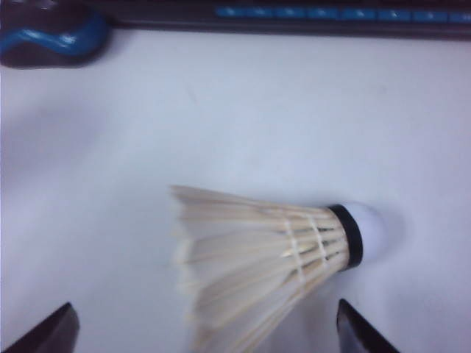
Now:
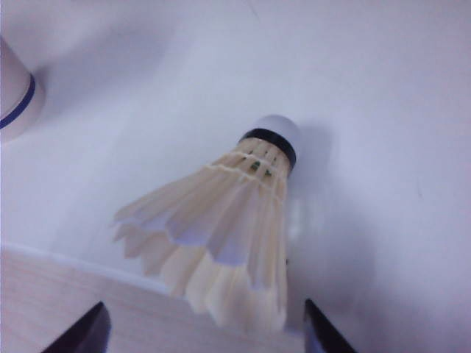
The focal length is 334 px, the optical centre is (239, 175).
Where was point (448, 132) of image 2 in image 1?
[381, 228]
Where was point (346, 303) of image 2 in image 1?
out of view
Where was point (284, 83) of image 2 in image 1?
[220, 169]
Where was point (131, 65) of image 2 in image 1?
[54, 144]
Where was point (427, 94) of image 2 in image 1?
[358, 186]
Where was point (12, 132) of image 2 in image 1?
out of view
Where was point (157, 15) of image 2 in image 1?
[88, 89]
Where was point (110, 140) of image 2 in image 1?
[23, 234]
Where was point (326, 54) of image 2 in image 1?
[261, 139]
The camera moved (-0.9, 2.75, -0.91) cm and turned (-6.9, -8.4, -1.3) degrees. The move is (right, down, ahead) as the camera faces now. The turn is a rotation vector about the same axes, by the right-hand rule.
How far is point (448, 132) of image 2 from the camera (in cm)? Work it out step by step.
Same point in image 1: (381, 228)
Lens distortion: small
Corrected for the turn = (381, 228) rotated by (6.9, 8.4, 1.3) degrees = (440, 194)
Shift in y = 194 - 132 = 62 px
Pixels from centre = 194 - 175 = 19 px
Depth = (focal length · move down - pixels from centre · move ahead) / shift = (334 · 2.75 - 19 · (-0.91)) / 62 = (918.5 - (-17.29)) / 62 = 935.79 / 62 = 15.1 cm
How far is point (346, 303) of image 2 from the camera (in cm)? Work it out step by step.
Same point in image 1: out of view, so can't triangulate
Estimated depth ≈ 13.0 cm
